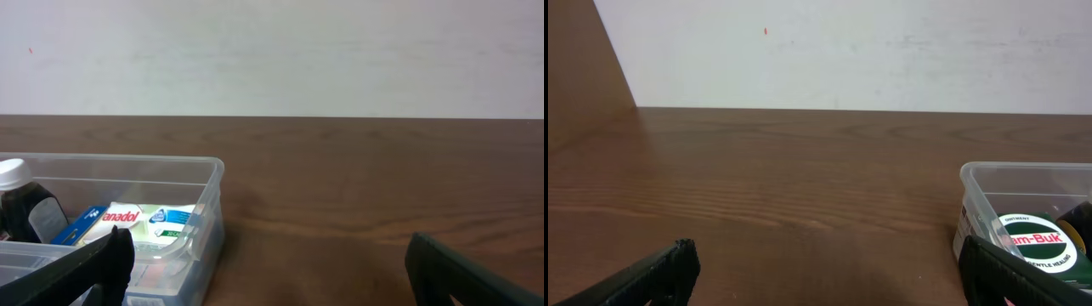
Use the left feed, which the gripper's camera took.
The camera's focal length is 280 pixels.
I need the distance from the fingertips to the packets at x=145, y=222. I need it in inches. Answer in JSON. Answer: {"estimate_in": 8.6}
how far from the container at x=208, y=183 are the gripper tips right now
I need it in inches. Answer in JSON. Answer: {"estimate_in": 6.9}
